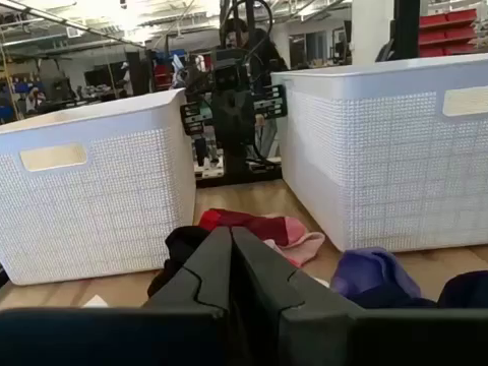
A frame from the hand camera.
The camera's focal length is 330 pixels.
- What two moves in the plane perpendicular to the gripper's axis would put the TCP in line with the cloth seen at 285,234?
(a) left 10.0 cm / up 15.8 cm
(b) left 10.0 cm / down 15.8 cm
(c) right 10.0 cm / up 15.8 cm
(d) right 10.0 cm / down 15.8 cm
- d
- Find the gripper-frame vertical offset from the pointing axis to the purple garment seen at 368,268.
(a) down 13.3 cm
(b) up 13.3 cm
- a
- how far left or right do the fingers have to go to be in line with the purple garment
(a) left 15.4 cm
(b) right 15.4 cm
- b
